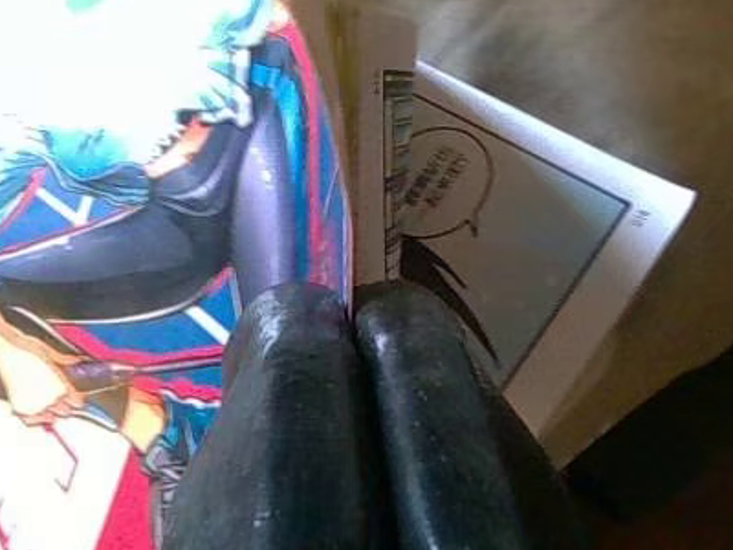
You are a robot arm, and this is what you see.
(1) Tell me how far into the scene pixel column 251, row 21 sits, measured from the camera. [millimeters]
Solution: about 150 millimeters
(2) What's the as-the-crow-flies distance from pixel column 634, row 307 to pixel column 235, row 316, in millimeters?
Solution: about 82 millimeters
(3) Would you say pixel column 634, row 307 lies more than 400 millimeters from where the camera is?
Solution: no
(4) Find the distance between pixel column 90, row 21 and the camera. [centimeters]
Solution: about 18.0 centimeters
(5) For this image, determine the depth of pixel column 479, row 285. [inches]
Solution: about 5.8 inches
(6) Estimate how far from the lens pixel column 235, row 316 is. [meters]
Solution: about 0.137 meters
